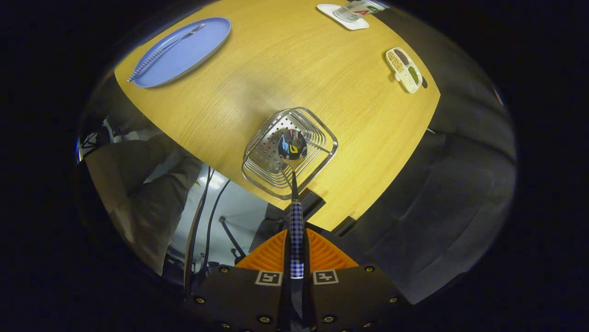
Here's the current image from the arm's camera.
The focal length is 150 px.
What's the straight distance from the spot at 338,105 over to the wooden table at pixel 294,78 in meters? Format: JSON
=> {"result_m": 0.097}
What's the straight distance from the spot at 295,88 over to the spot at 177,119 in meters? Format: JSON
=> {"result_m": 0.210}
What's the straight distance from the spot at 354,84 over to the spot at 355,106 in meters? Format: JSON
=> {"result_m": 0.055}
